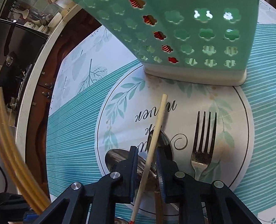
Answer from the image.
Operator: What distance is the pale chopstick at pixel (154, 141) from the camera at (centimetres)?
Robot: 13.5
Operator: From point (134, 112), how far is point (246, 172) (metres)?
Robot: 0.161
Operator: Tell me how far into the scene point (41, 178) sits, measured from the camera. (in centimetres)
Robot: 32.1
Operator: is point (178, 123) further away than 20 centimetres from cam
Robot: no
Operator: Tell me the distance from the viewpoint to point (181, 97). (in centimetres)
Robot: 14.7
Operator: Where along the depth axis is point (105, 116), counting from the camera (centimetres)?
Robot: 21.0
